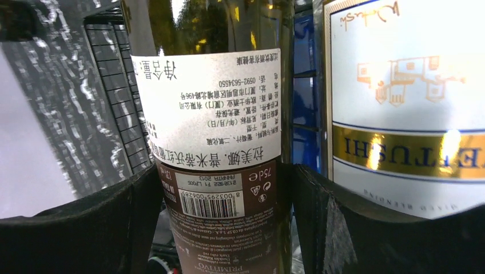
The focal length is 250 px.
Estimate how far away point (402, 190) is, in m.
0.09
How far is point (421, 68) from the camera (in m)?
0.07
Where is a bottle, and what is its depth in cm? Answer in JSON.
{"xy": [213, 45], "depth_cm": 8.3}
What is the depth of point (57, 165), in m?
0.65
